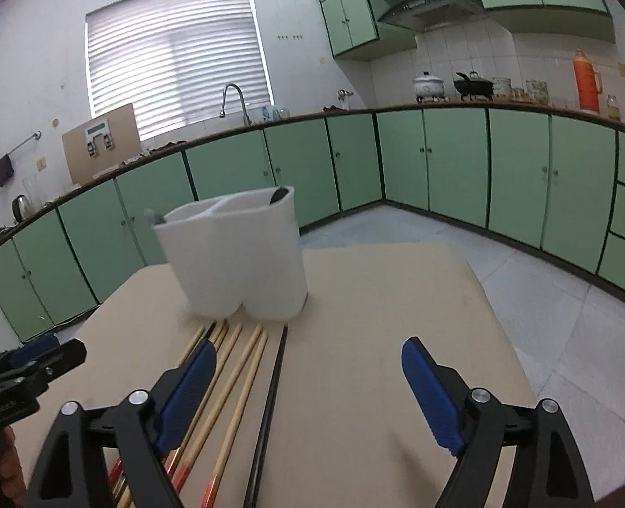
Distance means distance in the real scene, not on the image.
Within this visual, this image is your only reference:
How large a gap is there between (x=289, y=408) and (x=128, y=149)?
5.881ft

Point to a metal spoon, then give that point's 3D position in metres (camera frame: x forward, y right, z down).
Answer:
[152, 215], at (0.239, -0.162, -0.041)

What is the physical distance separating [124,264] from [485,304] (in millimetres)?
1707

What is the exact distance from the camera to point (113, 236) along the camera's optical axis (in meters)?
1.264

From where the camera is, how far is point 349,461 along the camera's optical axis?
5.10 inches

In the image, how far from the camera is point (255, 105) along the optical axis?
6.287 ft

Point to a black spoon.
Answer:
(278, 195)

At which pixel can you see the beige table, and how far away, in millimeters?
(397, 298), 272 millimeters

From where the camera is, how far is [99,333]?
0.292 metres

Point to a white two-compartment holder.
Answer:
(238,257)

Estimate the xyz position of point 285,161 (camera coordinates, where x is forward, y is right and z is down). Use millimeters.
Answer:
(1612, -162, -573)

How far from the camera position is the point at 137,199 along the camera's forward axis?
1278mm

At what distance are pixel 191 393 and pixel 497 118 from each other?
154.2 centimetres

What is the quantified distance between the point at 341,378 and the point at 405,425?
6.4 cm

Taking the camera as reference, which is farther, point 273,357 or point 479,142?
point 479,142

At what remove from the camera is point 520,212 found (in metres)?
1.096

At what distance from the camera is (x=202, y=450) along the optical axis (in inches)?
5.70

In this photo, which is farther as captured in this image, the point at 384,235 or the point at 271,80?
the point at 271,80

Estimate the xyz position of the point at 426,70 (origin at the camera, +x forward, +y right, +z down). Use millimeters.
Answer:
(1733, 943, -1540)

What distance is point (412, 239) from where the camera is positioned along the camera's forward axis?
4.911 feet

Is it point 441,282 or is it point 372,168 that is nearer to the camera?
point 441,282
